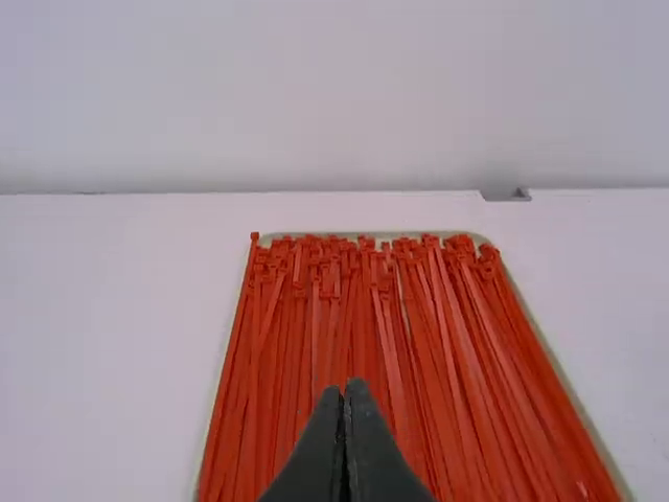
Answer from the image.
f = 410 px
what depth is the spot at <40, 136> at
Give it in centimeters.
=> Roughly 51.7cm from the viewpoint.
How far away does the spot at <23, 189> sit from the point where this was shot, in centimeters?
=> 55.7cm, roughly.
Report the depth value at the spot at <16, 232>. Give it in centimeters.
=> It's 46.6cm away.
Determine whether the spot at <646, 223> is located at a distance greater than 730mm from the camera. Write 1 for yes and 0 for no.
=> 0
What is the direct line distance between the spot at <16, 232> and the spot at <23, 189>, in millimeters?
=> roughly 129mm
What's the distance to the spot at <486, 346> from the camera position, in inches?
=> Around 13.1in.
